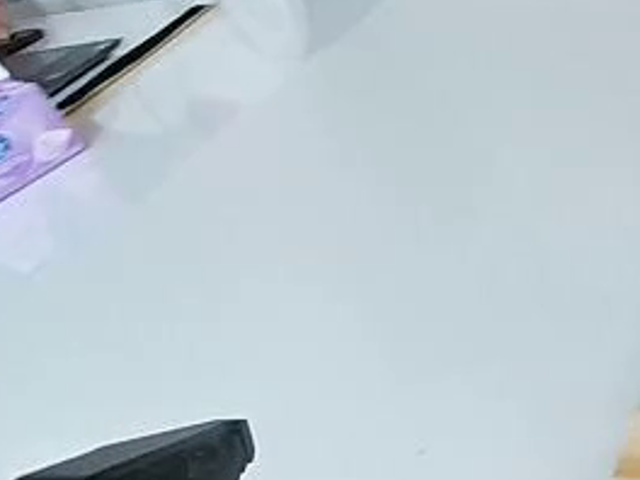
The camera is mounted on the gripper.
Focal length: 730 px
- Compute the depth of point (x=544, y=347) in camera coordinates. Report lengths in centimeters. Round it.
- About 29 cm.
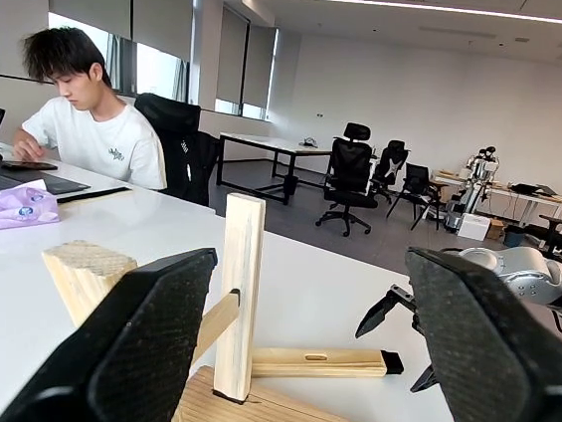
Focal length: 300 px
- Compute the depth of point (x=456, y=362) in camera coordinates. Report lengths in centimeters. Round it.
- About 6 cm.
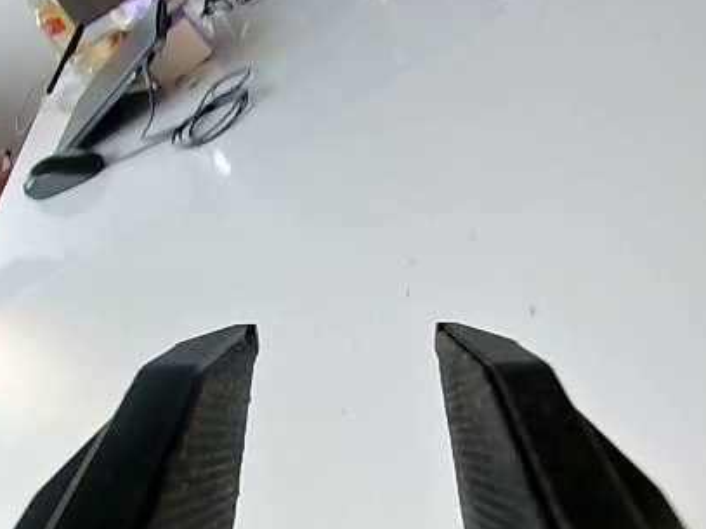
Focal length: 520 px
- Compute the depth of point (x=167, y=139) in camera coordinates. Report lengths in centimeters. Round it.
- About 61 cm.
